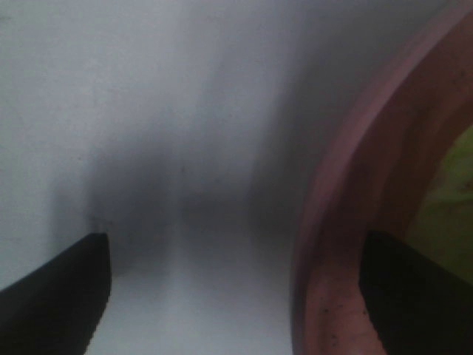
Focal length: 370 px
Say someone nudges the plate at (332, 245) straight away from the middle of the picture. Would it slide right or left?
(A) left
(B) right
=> (B) right
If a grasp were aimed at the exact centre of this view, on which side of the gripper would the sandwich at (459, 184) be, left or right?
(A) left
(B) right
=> (B) right
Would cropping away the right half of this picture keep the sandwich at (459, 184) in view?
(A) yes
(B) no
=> (B) no
